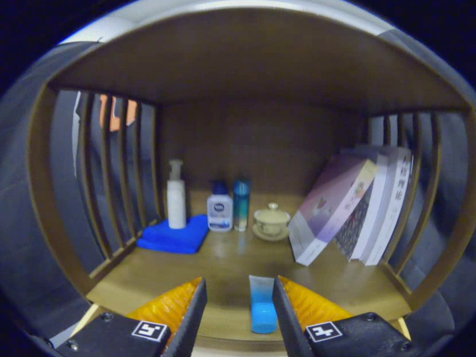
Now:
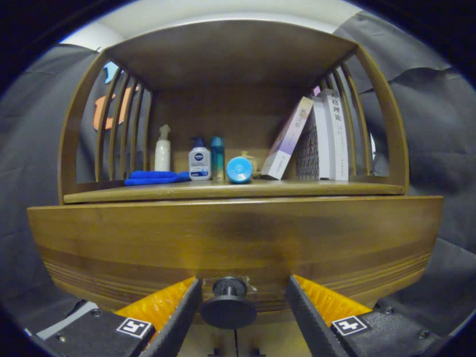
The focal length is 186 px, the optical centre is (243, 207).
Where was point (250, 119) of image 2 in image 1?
[286, 156]
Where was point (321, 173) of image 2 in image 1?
[353, 256]
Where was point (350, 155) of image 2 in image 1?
[392, 241]
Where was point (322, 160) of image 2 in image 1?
[359, 243]
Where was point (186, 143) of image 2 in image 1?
[203, 183]
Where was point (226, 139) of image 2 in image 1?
[251, 183]
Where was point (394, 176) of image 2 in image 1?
[412, 301]
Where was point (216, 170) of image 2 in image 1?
[238, 218]
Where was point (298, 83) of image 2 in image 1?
[354, 107]
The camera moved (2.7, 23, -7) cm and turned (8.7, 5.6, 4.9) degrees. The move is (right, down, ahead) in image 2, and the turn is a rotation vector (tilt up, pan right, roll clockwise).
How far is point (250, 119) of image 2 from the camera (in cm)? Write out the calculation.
Same point in image 1: (286, 156)
Lens distortion: too large to triangulate
Depth by eye: about 50.6 cm
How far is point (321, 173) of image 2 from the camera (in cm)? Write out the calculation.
Same point in image 1: (353, 256)
Lens distortion: too large to triangulate
Depth by eye: about 38.3 cm
